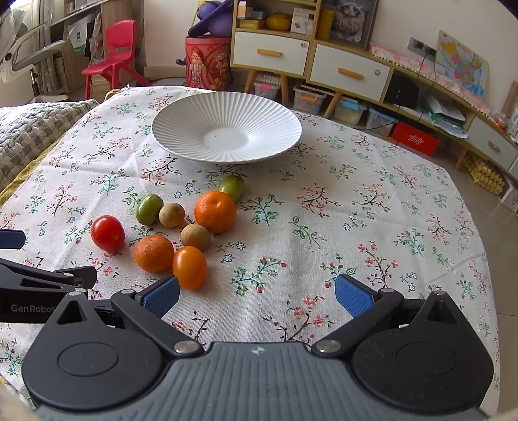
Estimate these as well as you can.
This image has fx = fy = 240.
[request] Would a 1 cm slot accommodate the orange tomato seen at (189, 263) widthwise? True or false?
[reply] false
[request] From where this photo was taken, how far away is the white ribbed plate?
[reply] 35.3 cm.
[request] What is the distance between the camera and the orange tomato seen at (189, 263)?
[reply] Around 18.7 cm.
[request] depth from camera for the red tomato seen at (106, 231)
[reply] The camera is 19.1 cm from the red tomato seen at (106, 231).
